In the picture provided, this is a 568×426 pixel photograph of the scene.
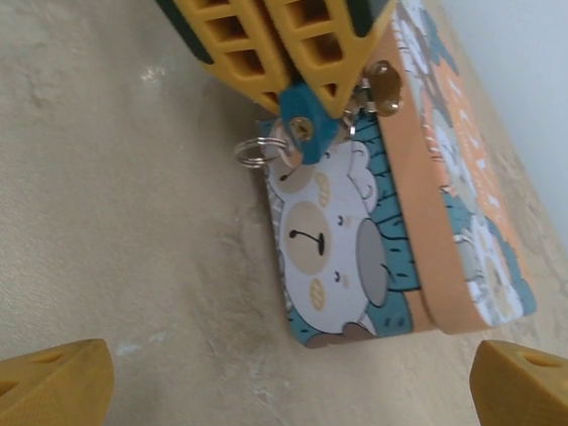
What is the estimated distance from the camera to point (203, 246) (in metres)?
0.178

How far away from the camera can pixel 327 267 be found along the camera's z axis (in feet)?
0.522

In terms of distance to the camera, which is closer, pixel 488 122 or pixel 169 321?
pixel 169 321

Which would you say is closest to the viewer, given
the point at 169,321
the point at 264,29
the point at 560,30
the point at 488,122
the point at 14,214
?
the point at 264,29

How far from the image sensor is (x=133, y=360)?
0.473 ft

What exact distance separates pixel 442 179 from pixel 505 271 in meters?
0.067

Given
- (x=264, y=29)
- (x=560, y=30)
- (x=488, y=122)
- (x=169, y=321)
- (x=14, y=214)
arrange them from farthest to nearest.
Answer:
(x=560, y=30) > (x=488, y=122) > (x=169, y=321) > (x=14, y=214) > (x=264, y=29)

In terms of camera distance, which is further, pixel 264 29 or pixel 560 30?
pixel 560 30

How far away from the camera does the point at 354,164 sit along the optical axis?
0.499ft

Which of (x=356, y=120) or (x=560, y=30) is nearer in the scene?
(x=356, y=120)

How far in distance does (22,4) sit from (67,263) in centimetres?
11.1

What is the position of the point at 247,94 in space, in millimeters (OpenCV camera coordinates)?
(-12, -39, 129)

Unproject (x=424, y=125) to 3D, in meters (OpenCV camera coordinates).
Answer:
(0.049, -0.031, 0.138)

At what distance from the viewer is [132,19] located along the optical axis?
19.8 cm

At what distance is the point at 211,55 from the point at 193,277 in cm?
9.2

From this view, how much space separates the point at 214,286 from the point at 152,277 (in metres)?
0.028

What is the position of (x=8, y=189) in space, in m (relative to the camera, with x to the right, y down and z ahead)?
(-0.096, -0.008, 0.138)

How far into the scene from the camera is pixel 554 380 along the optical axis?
0.233 ft

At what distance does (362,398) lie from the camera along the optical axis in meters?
0.205

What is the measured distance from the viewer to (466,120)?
0.216 m

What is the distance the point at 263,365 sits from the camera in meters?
0.176

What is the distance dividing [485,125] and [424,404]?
357 millimetres

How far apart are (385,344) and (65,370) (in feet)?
0.620
